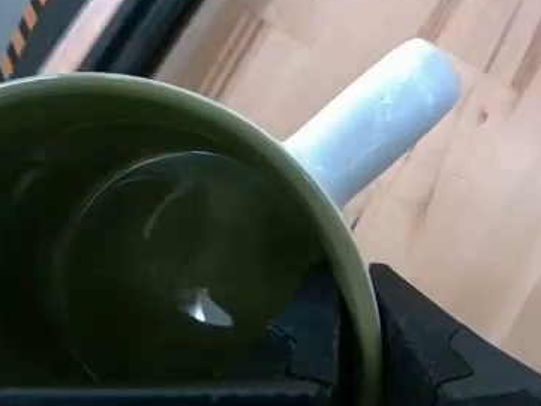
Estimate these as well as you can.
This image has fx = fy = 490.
please estimate depth for the mug near (x=129, y=259)
A rough figure will do. Answer "missing" if you can't see it.
14 centimetres

What's the distance between point (x=307, y=50) and the white handle near (x=372, y=107)? A rough figure will do. Answer "missing" if you can't see it.
11 centimetres

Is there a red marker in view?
no

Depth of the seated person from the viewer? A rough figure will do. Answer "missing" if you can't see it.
missing

Range to point (x=309, y=149)? A rough figure will do.
11 centimetres

